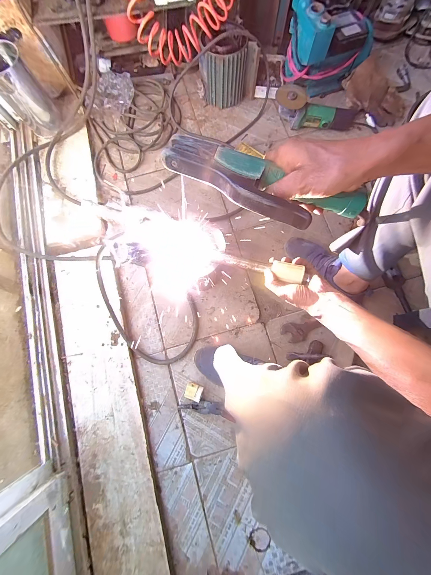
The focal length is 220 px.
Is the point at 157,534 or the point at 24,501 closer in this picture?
the point at 24,501

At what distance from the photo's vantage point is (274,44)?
844mm

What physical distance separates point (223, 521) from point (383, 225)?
0.74 m

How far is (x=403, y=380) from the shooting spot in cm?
28.9

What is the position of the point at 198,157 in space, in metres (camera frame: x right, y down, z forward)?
(-0.021, -0.160, 0.277)

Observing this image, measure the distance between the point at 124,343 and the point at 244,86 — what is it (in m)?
0.94

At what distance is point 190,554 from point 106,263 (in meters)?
0.76

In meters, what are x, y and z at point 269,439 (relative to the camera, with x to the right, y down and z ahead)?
(0.037, 0.105, 0.151)

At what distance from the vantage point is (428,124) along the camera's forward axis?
0.20 meters

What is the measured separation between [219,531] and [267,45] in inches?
60.60

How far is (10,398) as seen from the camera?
1.905 feet

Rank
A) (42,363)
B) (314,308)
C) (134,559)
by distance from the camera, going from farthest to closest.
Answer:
(42,363)
(134,559)
(314,308)

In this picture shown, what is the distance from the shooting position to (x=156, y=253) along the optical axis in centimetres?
69.6

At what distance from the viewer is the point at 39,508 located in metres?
0.44

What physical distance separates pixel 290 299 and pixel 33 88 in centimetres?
100.5

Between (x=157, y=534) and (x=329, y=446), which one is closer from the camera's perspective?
(x=329, y=446)

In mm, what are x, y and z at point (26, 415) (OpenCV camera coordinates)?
(-494, 335, 575)

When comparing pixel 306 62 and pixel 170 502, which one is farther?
pixel 306 62

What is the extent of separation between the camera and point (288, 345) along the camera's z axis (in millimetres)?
627

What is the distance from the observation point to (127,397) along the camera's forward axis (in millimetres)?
594

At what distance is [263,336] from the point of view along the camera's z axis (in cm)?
63.5

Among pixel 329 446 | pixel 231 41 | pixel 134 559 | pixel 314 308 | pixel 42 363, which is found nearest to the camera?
pixel 329 446

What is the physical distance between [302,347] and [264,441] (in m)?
0.52
